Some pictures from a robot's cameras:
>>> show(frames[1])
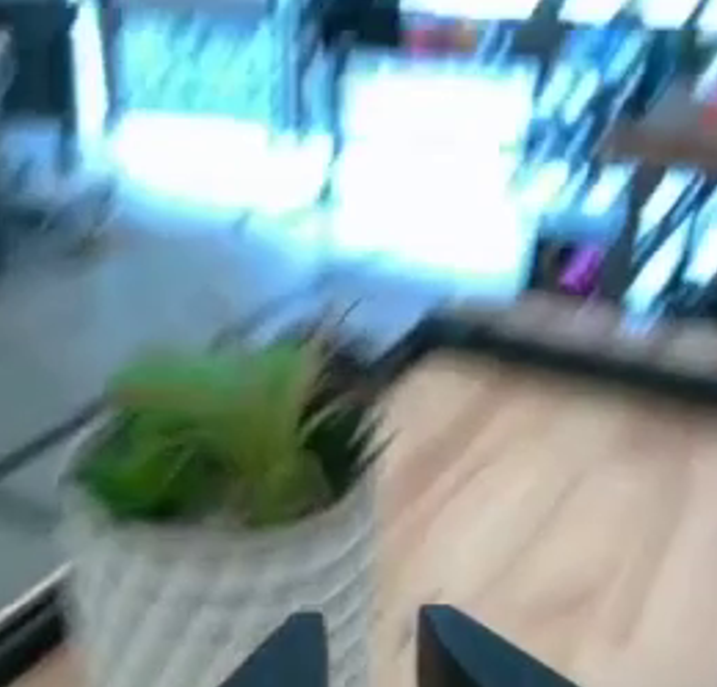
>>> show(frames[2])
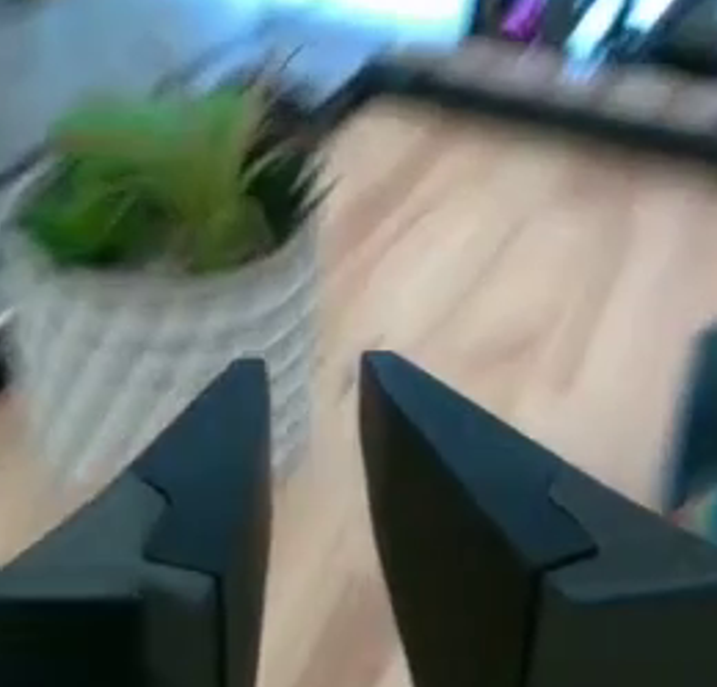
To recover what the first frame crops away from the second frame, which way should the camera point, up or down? down
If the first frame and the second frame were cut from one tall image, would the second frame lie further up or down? down
